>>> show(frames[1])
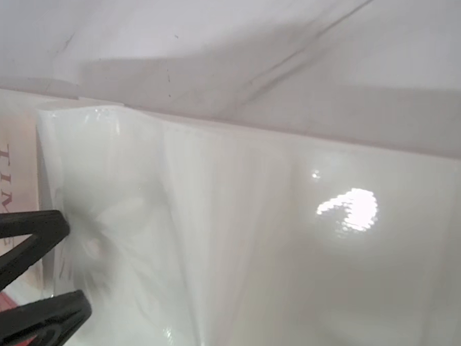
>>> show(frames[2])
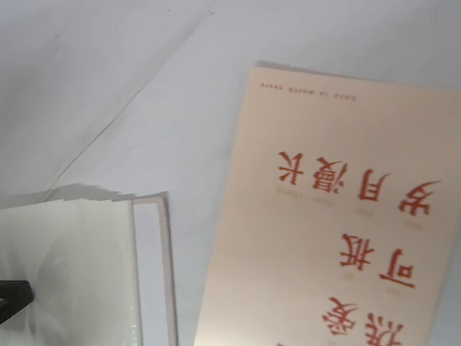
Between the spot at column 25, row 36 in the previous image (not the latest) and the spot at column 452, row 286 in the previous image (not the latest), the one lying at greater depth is the spot at column 25, row 36 in the previous image (not the latest).
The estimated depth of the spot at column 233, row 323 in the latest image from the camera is 16.7 centimetres.
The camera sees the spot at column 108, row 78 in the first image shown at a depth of 15.9 centimetres.
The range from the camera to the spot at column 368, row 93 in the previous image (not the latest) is 10.3 centimetres.
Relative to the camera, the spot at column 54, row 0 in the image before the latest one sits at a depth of 17.9 centimetres.
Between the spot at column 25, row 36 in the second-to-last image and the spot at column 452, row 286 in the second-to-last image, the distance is 23.0 centimetres.
